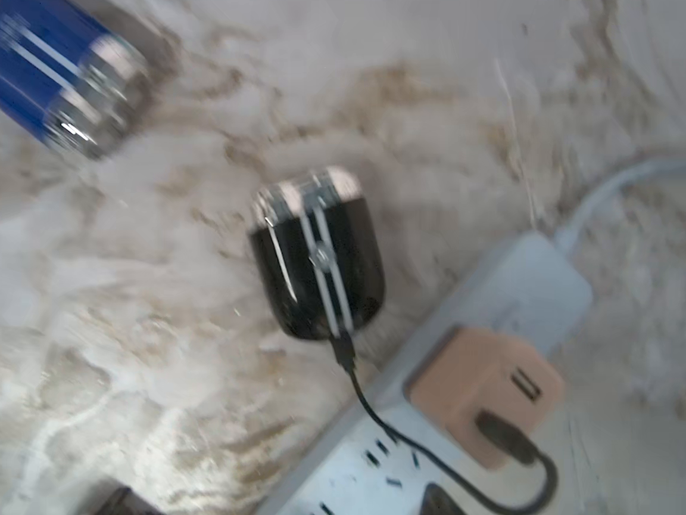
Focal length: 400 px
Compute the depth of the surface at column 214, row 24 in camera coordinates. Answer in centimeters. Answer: Maybe 19.9 centimeters.
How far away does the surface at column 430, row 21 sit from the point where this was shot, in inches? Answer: Looks like 8.8 inches.
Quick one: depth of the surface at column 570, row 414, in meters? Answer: 0.229 meters or so.
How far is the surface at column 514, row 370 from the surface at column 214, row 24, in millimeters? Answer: Roughly 197 millimeters.
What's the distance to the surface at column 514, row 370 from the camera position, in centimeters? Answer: Maybe 14.4 centimeters.
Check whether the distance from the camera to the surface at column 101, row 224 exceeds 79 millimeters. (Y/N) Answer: Y
